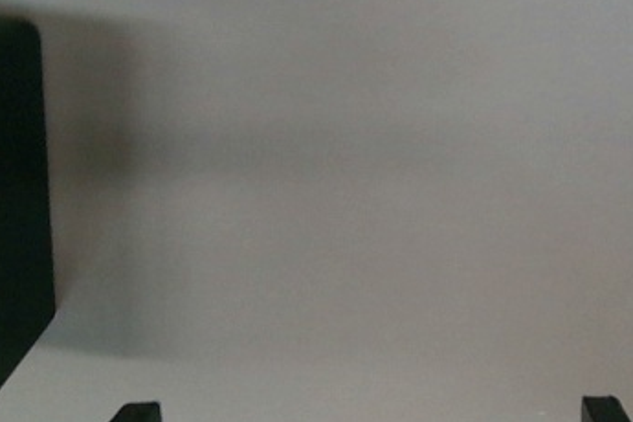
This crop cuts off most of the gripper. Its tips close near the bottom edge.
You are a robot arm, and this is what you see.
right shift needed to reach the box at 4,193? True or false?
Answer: False.
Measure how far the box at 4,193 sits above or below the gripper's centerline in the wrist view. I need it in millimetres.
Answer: Up: 6 mm.
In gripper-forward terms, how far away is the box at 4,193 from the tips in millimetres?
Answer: About 259 mm.
